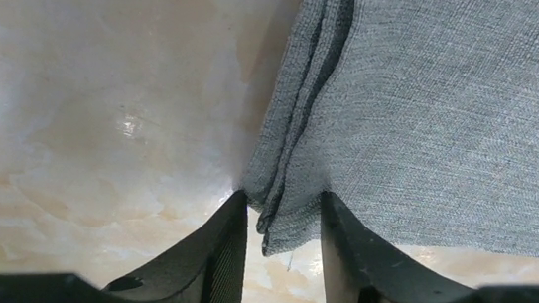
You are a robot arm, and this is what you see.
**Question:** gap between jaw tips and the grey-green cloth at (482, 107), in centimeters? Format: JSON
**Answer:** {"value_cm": 7.2}

